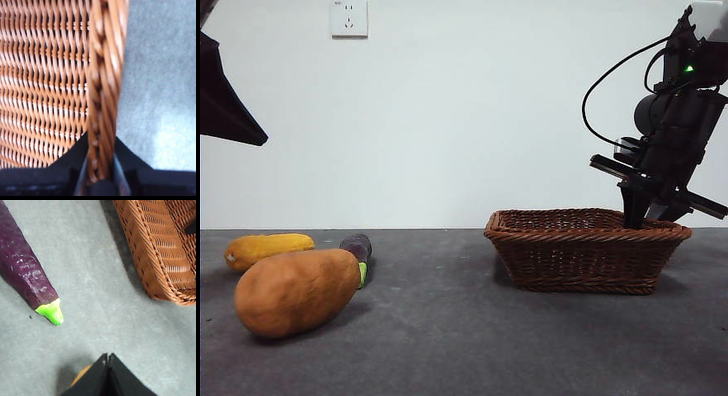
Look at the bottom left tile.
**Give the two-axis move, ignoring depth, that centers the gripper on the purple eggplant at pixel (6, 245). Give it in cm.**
9.7 centimetres to the left, then 4.1 centimetres up

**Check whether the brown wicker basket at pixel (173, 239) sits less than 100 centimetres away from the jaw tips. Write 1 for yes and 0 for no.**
1

